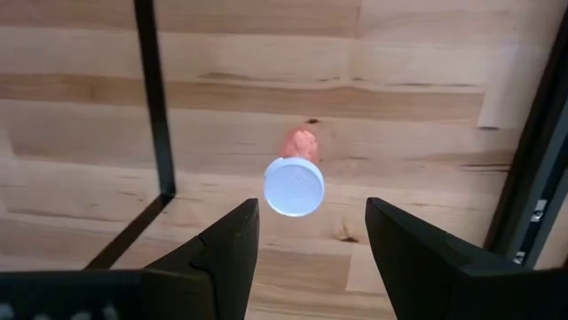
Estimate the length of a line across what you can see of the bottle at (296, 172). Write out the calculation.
Actual span ≈ 2.4 cm
Edge pixels: (265, 172), (320, 172)
Span in pixels = 320 - 265 = 55 px
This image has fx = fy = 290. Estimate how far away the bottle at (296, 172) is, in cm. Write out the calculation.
Distance from the camera = focal length * actual span / span in pixels = 290 * 2.4 / 55 = 12.7 cm
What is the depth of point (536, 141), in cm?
15.9
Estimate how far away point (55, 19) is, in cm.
16.7
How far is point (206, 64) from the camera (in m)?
0.171
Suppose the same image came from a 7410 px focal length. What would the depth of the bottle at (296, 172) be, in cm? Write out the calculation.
Distance from the camera = focal length * actual span / span in pixels = 7410 * 2.4 / 55 = 323.3 cm
